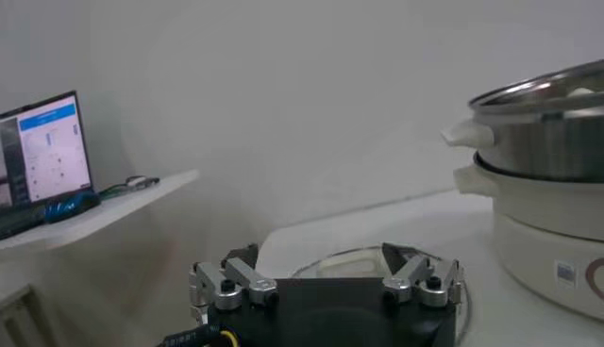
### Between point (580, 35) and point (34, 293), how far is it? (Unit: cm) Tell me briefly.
The direct distance between point (34, 293) and point (580, 35) works out to 162.7 cm.

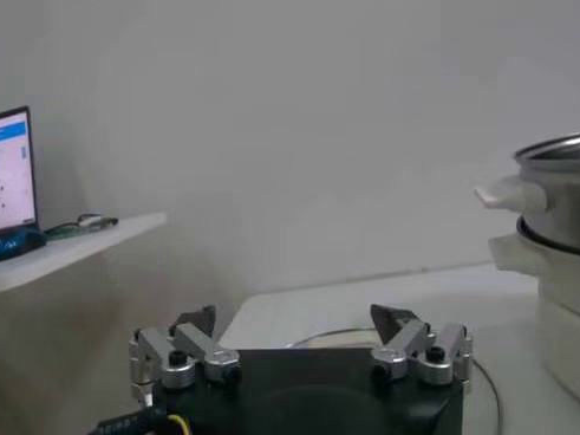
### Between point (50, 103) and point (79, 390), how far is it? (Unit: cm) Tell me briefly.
The direct distance between point (79, 390) and point (50, 103) works out to 70.1 cm.

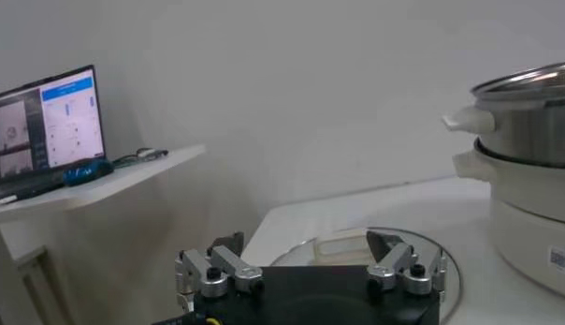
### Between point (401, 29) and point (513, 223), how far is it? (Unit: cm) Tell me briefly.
The direct distance between point (513, 223) and point (401, 29) works out to 48.4 cm.

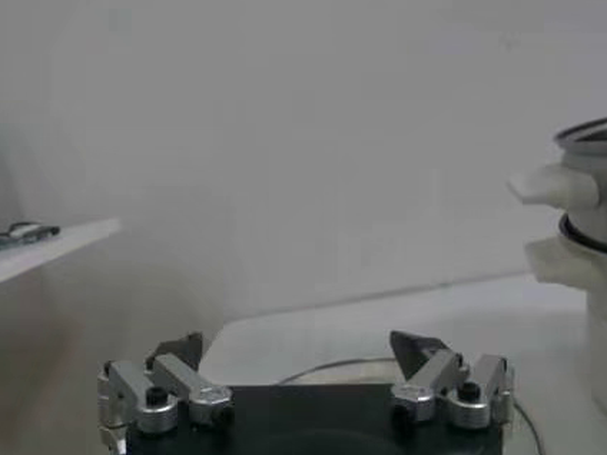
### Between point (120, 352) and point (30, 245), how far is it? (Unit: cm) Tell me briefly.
The direct distance between point (30, 245) and point (120, 352) works out to 36.8 cm.

